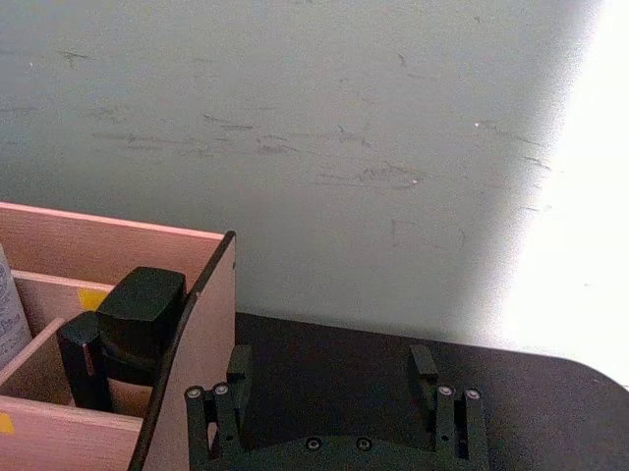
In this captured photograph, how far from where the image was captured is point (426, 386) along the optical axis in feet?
0.483

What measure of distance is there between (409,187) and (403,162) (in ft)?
0.075

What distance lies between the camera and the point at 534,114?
0.289 metres

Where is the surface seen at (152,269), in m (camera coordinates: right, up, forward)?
(-0.078, -0.017, 0.189)

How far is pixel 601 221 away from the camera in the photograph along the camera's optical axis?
324mm

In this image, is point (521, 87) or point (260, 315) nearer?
point (521, 87)

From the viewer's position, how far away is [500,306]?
1.218 feet

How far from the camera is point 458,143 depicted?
0.303 metres

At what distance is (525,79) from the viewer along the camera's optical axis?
0.912 feet

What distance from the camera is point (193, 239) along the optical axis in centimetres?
24.5

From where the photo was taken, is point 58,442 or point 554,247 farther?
point 554,247

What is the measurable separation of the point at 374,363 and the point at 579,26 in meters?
0.298

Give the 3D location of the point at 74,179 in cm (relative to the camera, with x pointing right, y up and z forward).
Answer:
(-21.4, 5.1, 34.5)

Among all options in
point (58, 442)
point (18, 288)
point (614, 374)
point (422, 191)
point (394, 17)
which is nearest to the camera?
point (58, 442)

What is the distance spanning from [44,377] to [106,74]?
22.3 centimetres

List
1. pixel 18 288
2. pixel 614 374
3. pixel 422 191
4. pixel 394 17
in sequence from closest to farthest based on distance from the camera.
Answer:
pixel 18 288
pixel 394 17
pixel 422 191
pixel 614 374

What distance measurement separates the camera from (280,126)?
1.008ft

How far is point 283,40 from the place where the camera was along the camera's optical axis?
277 mm

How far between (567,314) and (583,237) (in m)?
0.083

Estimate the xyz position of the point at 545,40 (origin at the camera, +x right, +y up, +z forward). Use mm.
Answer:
(162, 135, 265)

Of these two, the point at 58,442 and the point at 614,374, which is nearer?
the point at 58,442

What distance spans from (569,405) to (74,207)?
0.475m

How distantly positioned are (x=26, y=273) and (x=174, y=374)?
0.113 m
